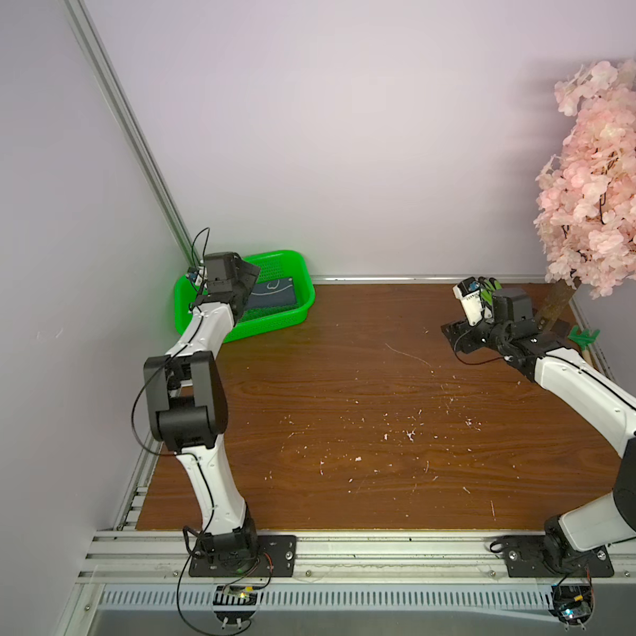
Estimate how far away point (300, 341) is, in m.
1.110
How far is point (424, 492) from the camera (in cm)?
82.6
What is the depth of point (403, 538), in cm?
78.0
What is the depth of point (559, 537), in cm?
65.7
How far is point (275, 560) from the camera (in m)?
0.743
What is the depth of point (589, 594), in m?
0.711
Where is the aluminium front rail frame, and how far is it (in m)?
(390, 585), 0.735 m
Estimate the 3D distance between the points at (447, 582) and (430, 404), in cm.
36.3
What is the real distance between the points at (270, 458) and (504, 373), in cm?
62.6
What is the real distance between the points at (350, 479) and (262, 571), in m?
0.235
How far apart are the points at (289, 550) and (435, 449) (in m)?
0.371
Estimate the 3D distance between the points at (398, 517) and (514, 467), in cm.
28.2
